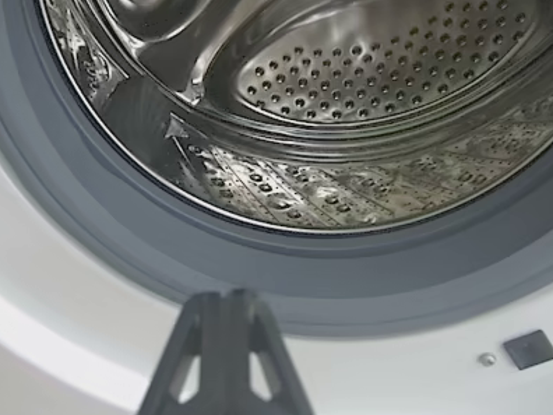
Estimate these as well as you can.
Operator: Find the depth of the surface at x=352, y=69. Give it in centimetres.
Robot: 73.6 cm.
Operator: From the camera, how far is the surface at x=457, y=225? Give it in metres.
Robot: 0.399 m.
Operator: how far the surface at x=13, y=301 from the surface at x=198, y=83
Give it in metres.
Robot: 0.401 m.
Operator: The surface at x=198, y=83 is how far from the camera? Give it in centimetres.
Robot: 74.6 cm.
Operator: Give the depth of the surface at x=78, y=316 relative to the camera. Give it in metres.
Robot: 0.405 m.
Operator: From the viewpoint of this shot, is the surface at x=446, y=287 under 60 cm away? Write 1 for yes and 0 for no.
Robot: 1
